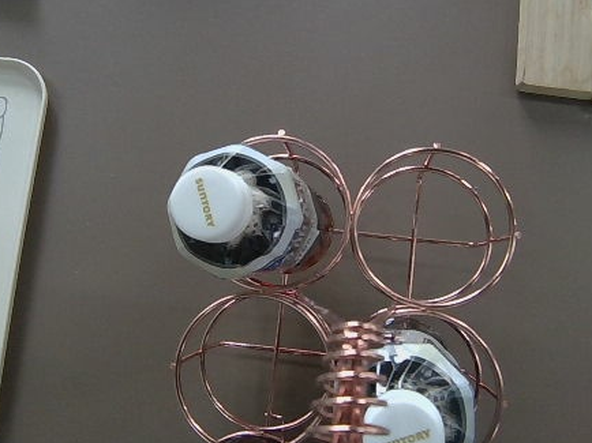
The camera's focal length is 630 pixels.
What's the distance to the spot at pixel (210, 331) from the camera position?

Approx. 47.4 cm.

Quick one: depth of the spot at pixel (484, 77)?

Approx. 50.9 cm.

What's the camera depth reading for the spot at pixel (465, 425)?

Approx. 28.7 cm.

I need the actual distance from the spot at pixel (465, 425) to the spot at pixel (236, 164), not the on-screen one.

Approx. 15.8 cm.

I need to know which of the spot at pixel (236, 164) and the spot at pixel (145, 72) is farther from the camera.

The spot at pixel (145, 72).

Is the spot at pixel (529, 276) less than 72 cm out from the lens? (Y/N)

Y.

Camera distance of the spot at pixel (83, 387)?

Approx. 46.7 cm.

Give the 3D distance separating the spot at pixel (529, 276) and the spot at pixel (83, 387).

Approx. 34.1 cm.

